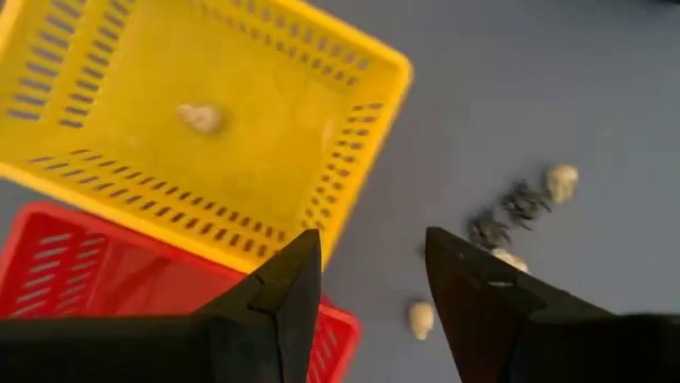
Query: Need to know if pixel [605, 35] is further from the camera than the yellow basket seen at [213, 63].
Result: Yep.
Query: How far off is pixel [380, 177] from whoever took this picture? (Unit: cm)
Result: ~21.6 centimeters.
Query: How far is pixel [245, 285] from the yellow basket seen at [213, 63]? (Unit: cm)
Result: ~16.2 centimeters.
Query: For this image, determine the depth of pixel [287, 222]. (Unit: cm)
Result: ~20.6 centimeters.
Query: Figure out whether pixel [636, 275] or pixel [245, 285] is nearer the camera.
Result: Pixel [245, 285].
Query: Which is closest to the camera between pixel [343, 59] and pixel [557, 245]?
Result: Pixel [343, 59].
Query: Please give distance of pixel [380, 177] from pixel [287, 222]. (Unit: cm)
Result: ~6.4 centimeters.
